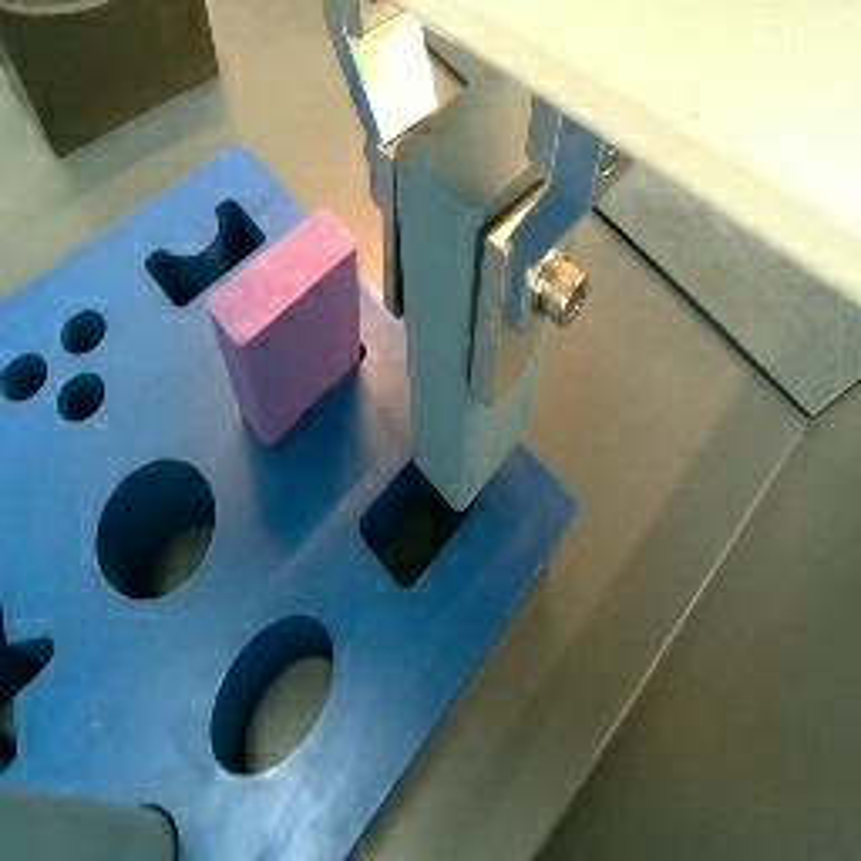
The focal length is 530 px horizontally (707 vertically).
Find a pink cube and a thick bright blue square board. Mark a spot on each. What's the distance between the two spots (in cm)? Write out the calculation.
Pink cube: at (284, 321), depth ~ 17.9 cm
Thick bright blue square board: at (136, 701), depth ~ 17.3 cm
Gap across the image ~ 10.7 cm
Depth gap = 17.9 - 17.3 = 0.6 cm
Distance = sqrt(gap across the image**2 + depth gap**2) = sqrt(10.7**2 + 0.6**2) = 10.7 cm
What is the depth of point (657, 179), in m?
0.333
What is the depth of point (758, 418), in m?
0.298
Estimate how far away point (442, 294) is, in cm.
13.7
